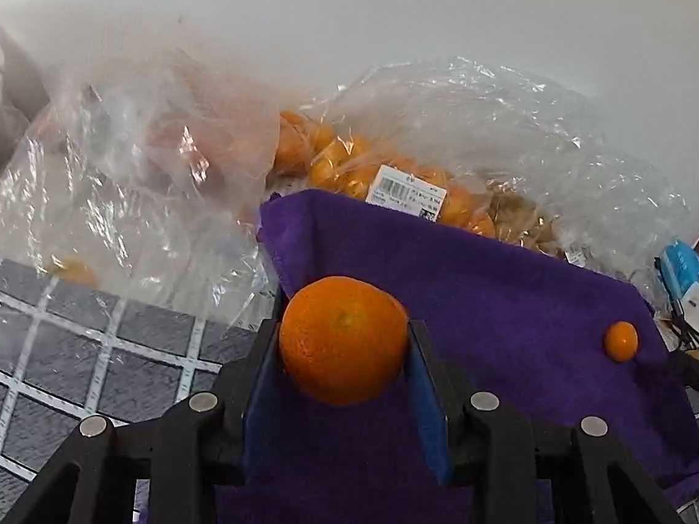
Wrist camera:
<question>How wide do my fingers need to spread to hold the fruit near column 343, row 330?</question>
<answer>3.7 centimeters</answer>
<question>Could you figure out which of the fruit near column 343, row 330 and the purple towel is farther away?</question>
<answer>The purple towel</answer>
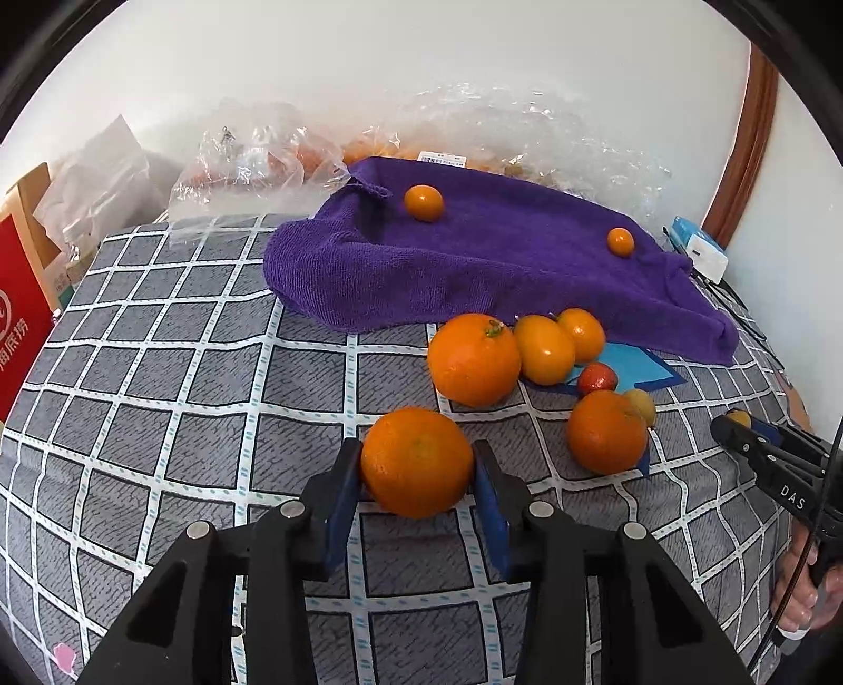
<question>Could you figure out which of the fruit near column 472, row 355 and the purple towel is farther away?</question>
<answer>The purple towel</answer>
